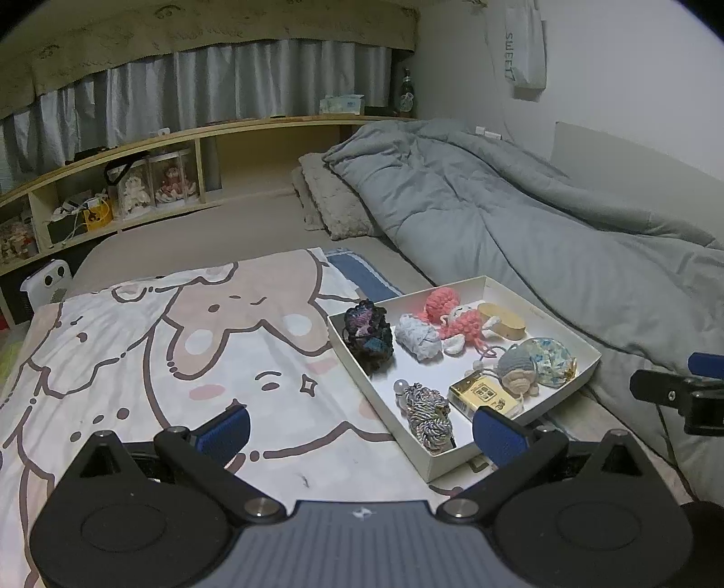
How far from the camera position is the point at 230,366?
17.80 inches

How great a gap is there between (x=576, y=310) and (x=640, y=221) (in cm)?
38.7

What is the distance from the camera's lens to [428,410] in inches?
13.74

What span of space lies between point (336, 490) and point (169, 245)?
32.69 inches

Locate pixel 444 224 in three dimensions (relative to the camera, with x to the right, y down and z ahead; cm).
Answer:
(18.2, -23.5, 70.4)

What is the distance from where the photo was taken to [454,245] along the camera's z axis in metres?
0.66

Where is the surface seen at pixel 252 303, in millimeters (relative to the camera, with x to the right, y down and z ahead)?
(-196, -49, 584)

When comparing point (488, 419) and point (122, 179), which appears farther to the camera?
point (122, 179)

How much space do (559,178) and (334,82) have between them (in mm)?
1048

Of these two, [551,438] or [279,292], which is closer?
[551,438]

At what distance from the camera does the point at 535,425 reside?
37.7cm

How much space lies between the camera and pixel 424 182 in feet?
2.65

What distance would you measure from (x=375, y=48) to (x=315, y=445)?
1.67 m

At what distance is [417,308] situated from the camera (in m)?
0.54

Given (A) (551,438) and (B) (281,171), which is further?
(B) (281,171)

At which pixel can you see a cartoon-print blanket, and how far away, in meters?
(159, 353), 0.458 meters

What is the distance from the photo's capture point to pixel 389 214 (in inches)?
31.06

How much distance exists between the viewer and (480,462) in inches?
12.84
